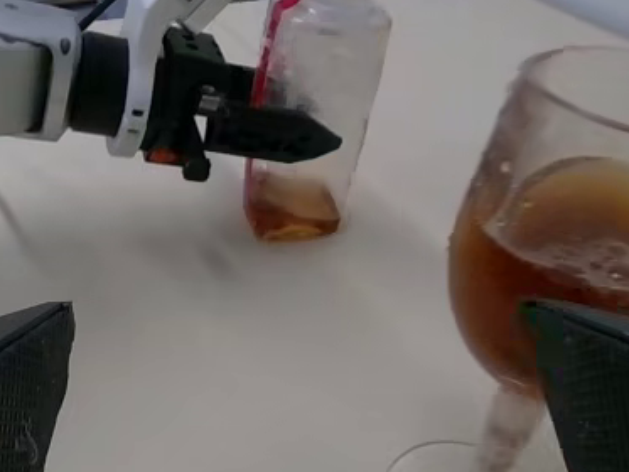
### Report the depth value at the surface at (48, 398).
87 millimetres

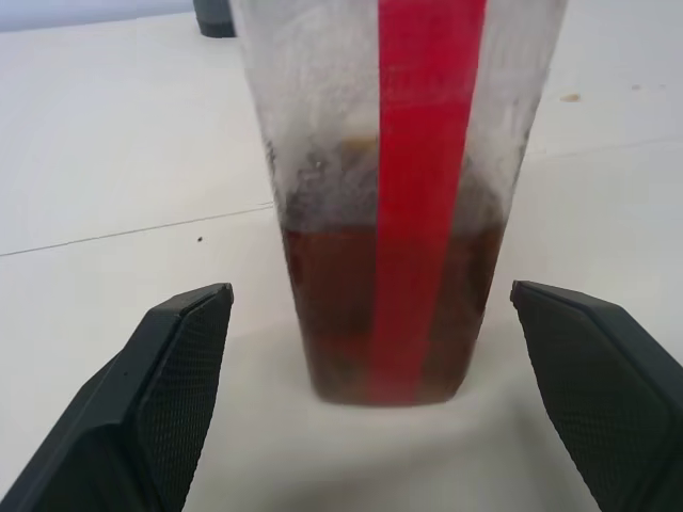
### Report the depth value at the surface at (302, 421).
113 millimetres

